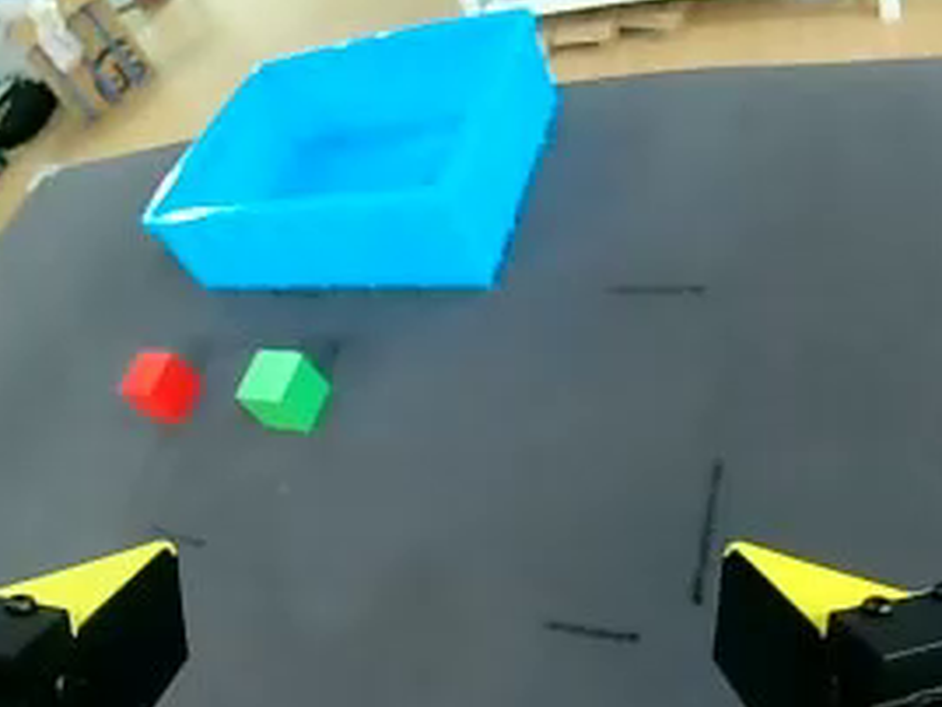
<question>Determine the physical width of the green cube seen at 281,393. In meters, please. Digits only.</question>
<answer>0.044</answer>
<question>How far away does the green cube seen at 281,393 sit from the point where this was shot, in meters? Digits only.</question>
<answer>0.355</answer>
